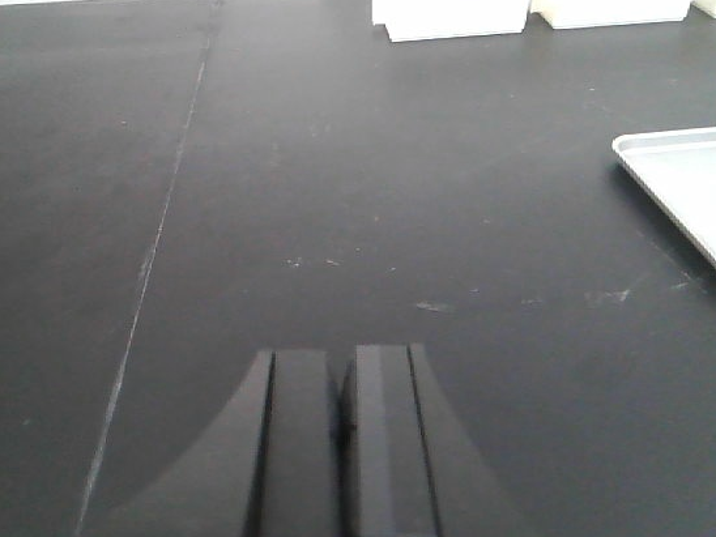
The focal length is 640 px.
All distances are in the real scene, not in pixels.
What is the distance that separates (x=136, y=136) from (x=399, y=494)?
447mm

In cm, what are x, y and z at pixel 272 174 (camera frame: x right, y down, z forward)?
(-5.7, -6.3, 42.9)

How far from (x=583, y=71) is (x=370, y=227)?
276 millimetres

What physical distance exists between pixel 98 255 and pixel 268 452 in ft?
1.01

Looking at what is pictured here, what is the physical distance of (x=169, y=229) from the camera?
0.38 metres

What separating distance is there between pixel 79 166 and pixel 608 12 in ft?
1.60

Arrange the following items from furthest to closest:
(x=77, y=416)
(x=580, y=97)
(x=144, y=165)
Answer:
(x=580, y=97) > (x=144, y=165) > (x=77, y=416)

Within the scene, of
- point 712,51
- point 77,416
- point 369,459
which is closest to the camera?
point 369,459

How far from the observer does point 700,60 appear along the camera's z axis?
0.54 metres

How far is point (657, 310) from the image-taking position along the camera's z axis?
1.049ft

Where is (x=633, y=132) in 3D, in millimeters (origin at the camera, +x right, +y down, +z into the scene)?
(191, -95, 453)

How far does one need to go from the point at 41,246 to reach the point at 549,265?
0.29 metres

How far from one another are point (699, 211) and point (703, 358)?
0.372 ft

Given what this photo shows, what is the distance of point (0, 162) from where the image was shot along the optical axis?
45.1 cm

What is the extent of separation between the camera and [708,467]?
256 millimetres

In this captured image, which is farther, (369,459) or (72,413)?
(72,413)

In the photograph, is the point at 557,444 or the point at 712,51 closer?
the point at 557,444

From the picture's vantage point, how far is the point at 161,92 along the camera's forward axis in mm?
536

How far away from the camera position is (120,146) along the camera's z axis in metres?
0.47

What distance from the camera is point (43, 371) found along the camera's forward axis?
300mm

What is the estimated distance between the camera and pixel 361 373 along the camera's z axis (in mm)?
108

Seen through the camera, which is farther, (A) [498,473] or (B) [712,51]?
(B) [712,51]

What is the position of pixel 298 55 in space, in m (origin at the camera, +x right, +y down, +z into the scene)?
(-0.055, -0.198, 0.589)
